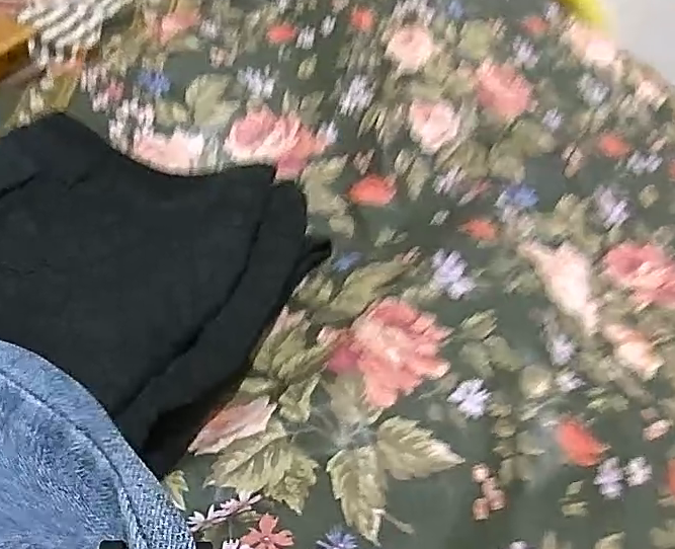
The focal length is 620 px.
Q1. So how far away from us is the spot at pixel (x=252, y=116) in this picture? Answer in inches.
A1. About 16.5 inches from the camera.

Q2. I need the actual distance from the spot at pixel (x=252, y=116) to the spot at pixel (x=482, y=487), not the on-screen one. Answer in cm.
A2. Close to 30.0 centimetres.

